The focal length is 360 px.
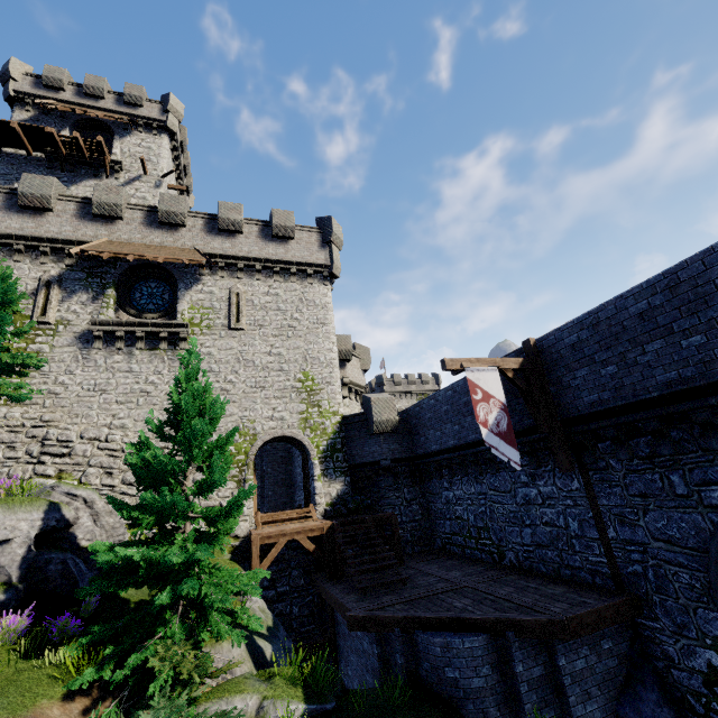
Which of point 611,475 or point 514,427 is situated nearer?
point 611,475

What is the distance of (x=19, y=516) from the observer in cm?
955

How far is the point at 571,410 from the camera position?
10.1m

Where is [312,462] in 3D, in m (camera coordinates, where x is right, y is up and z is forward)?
(-2.33, -5.19, 17.94)

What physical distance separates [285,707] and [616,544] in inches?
342

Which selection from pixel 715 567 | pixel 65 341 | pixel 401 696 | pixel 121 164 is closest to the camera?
pixel 715 567

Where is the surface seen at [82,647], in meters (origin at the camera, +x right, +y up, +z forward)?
(-5.69, -5.95, 7.39)

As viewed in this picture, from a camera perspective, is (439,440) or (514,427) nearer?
(514,427)

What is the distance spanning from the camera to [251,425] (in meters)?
17.8

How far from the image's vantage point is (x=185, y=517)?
29.0 feet

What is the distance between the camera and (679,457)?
8.05m

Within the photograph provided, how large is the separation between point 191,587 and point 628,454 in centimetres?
1047

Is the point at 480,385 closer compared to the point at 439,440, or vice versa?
the point at 480,385

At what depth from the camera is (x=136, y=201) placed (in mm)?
25938

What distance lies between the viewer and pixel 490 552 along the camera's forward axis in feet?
45.3

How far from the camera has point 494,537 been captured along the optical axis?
537 inches

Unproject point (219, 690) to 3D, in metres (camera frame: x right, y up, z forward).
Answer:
(-2.75, -6.53, 7.07)

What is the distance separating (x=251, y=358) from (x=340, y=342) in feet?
24.9

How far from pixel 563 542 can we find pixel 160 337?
18.4 metres

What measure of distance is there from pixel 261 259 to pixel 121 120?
1851 cm

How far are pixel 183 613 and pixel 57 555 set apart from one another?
4519 millimetres

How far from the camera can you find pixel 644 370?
8.29 meters

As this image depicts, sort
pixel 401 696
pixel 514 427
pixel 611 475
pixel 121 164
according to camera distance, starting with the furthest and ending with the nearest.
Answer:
pixel 121 164
pixel 514 427
pixel 611 475
pixel 401 696
